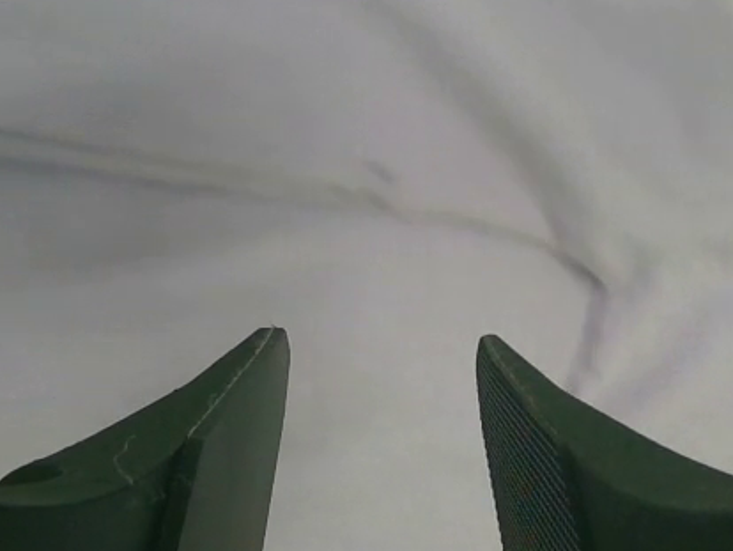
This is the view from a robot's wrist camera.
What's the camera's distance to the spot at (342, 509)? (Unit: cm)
27.5 centimetres
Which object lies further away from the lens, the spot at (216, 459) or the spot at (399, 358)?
the spot at (399, 358)
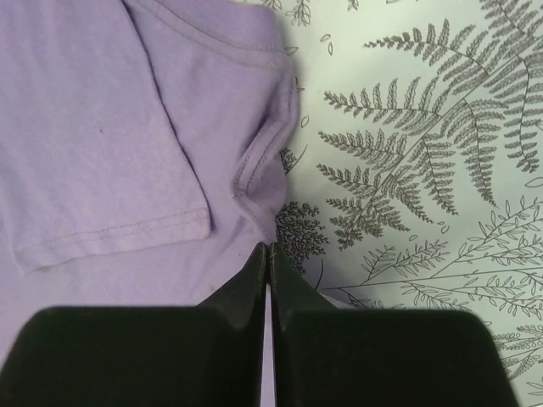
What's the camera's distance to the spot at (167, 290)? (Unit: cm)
24.9 centimetres
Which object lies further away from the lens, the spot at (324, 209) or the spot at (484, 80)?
the spot at (324, 209)
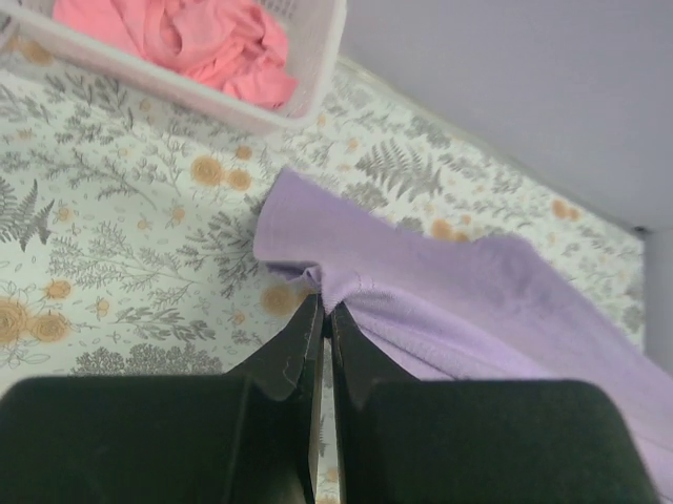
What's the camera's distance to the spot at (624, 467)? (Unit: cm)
3.0 centimetres
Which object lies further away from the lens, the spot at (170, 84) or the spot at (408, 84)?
the spot at (408, 84)
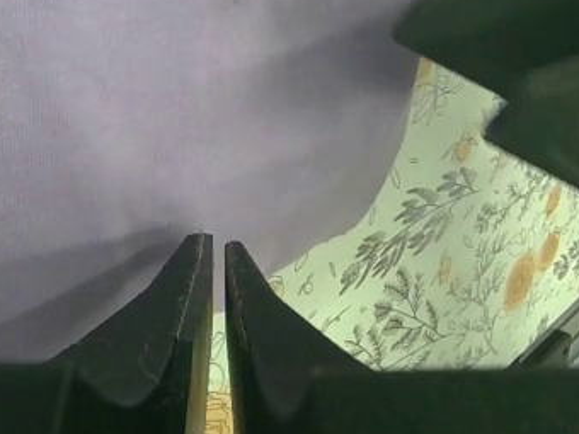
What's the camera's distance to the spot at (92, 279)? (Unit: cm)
14.3 centimetres
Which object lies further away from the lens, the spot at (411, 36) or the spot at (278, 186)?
the spot at (278, 186)
